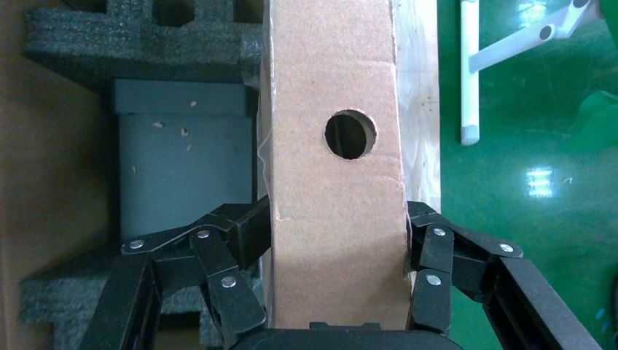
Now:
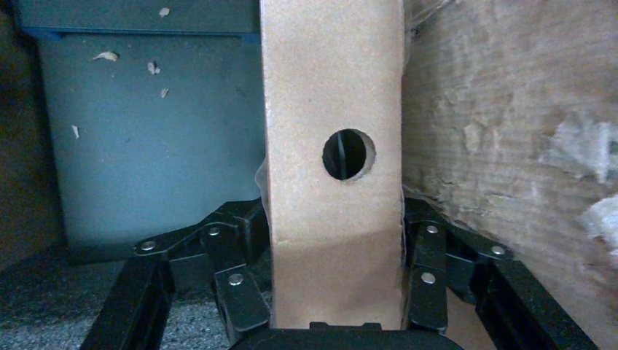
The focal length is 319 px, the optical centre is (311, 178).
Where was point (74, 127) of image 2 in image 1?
[133, 166]
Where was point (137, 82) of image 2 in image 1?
[173, 141]
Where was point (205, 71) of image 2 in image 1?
[215, 135]
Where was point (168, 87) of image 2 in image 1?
[192, 144]
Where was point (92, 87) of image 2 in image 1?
[147, 143]
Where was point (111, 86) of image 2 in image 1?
[158, 143]
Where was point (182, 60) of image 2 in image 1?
[202, 129]
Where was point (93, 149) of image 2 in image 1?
[143, 180]
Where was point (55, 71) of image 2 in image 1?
[126, 133]
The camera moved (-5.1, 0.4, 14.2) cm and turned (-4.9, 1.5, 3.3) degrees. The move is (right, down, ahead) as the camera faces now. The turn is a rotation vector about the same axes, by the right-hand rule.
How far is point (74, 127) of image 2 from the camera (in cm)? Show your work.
Same point in image 1: (133, 166)
Lens distortion: small
With the camera's turn undone = (133, 166) rotated by (4.9, -1.5, -3.3) degrees = (120, 149)
Disparity in x = 120 − 74 = 46 px
Pixels from centre = 120 − 311 = -191 px
Depth = (focal length × move right − pixels from centre × move ahead) / disparity = (319 × (-5.1) − (-191) × 14.2) / 46 = (-1626.9 − (-2712.2)) / 46 = 1085.3 / 46 = 23.6 cm
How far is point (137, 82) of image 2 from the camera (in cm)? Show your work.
Same point in image 1: (173, 141)
Lens distortion: small
With the camera's turn undone = (173, 141) rotated by (4.9, -1.5, -3.3) degrees = (158, 121)
Disparity in y = 121 − 82 = 39 px
Pixels from centre = 121 − 178 = -57 px
Depth = (focal length × move down − pixels from centre × move ahead) / disparity = (319 × 0.4 − (-57) × 14.2) / 39 = (127.6 − (-809.4)) / 39 = 937 / 39 = 24.0 cm
